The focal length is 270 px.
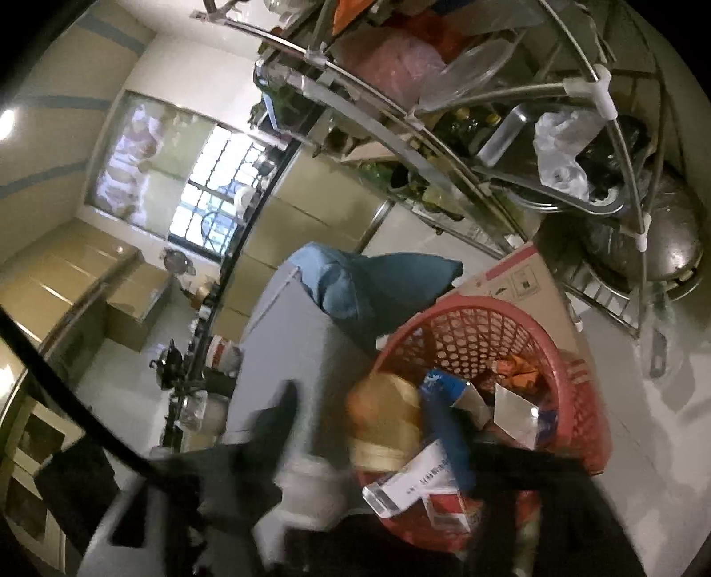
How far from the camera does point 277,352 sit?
514 millimetres

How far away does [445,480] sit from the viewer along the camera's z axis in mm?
207

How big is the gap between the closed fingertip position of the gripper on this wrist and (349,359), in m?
0.218

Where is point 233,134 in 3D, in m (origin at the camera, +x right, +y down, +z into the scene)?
(-1.056, -1.521, 1.782)

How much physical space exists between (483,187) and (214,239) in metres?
2.415

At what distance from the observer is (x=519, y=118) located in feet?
1.147

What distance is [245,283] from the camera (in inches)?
68.96

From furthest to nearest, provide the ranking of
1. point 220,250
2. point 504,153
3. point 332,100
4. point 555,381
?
point 220,250, point 504,153, point 332,100, point 555,381

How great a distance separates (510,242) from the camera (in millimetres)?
554

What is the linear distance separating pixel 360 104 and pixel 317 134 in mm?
1097

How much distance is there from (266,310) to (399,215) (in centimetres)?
113.8

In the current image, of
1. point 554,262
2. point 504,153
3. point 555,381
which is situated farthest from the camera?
point 554,262

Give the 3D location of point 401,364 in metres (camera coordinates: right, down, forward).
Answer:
(0.052, 0.061, 0.324)

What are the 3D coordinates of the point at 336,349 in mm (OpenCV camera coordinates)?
(-28, 45, 345)

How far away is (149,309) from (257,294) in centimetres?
87.1

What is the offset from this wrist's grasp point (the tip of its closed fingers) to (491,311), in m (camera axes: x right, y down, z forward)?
(0.117, -0.039, 0.094)

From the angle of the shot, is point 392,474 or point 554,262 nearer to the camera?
point 392,474

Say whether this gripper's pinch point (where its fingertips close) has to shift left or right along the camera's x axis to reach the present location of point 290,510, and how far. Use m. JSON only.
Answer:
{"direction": "left", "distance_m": 0.085}

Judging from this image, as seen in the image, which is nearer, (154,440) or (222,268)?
(154,440)

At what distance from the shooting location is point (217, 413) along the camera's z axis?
0.766m

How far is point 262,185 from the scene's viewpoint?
1547 millimetres

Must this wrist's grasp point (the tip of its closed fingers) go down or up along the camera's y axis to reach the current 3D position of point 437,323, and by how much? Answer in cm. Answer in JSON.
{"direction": "up", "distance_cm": 2.6}

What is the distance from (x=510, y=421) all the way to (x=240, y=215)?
1858 millimetres

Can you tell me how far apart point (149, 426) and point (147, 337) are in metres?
0.805

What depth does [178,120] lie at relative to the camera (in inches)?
56.74

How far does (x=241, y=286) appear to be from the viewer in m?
1.755
